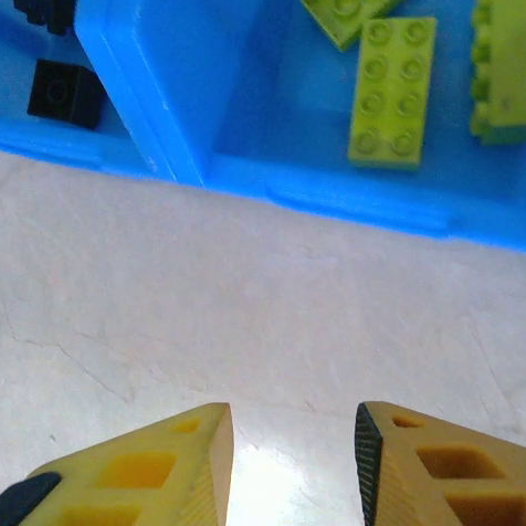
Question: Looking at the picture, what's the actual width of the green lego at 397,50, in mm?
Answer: 32 mm

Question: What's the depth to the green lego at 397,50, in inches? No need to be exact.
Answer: 8 in

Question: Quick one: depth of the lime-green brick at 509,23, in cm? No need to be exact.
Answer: 17 cm

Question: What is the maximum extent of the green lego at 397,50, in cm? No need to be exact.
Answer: 6 cm

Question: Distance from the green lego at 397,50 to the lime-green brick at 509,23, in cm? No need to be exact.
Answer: 4 cm

